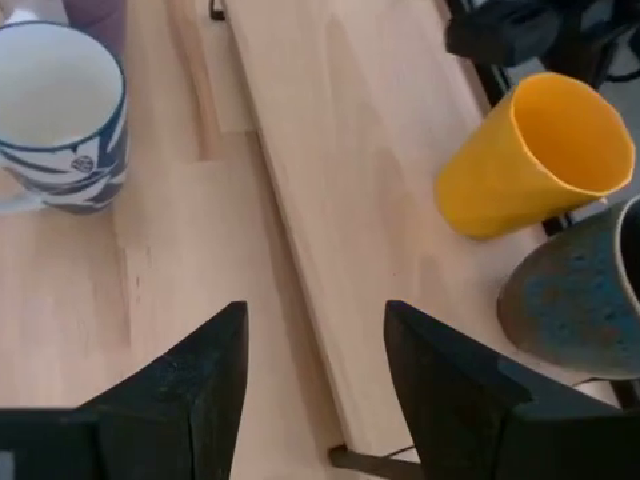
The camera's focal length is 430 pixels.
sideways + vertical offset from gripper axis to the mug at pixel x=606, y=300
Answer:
You'd move 15.6 cm right and 4.9 cm down.
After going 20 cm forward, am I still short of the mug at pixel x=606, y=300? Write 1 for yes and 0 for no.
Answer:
0
